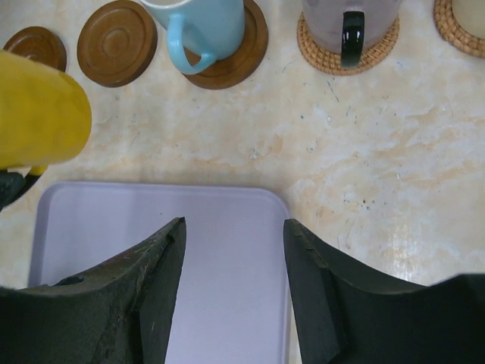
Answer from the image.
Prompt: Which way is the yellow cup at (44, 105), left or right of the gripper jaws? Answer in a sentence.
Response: To reach the yellow cup at (44, 105), the hand has to go left.

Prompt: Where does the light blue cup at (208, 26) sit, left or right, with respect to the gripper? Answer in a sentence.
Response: Measured against the claw, the light blue cup at (208, 26) lies left.

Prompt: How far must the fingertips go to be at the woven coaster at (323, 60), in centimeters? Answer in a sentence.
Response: From the end effector fingertips to the woven coaster at (323, 60) it is 22.3 cm.

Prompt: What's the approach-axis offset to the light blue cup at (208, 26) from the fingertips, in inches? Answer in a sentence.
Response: The approach-axis offset between the TCP and the light blue cup at (208, 26) is 7.2 in.

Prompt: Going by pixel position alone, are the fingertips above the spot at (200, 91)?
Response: No.

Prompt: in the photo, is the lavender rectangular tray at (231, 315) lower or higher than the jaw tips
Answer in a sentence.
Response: In the photo, the lavender rectangular tray at (231, 315) appears lower than the jaw tips.

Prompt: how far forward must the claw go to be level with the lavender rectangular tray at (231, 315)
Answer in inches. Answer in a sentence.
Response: For the fingertips to be even with the lavender rectangular tray at (231, 315), the arm must advance 0.4 in.

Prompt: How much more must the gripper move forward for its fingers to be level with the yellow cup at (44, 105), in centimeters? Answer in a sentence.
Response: Along where the gripper points, the separation between its tips and the yellow cup at (44, 105) is 9.1 cm.

